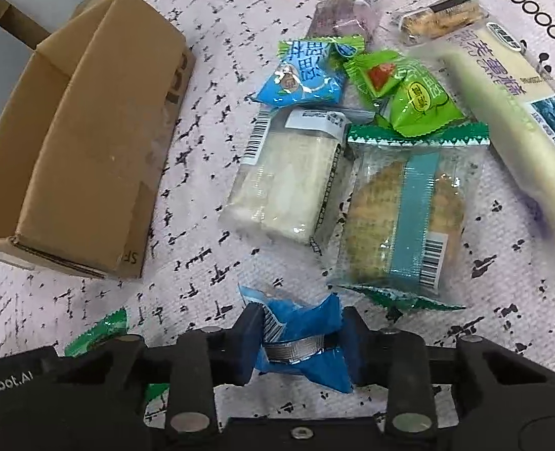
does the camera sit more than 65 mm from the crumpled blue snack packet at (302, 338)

Yes.

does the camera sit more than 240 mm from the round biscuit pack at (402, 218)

No.

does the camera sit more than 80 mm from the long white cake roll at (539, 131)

Yes.

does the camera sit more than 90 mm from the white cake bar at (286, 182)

Yes.

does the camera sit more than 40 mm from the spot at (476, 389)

Yes.

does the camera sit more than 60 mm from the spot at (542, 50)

Yes.

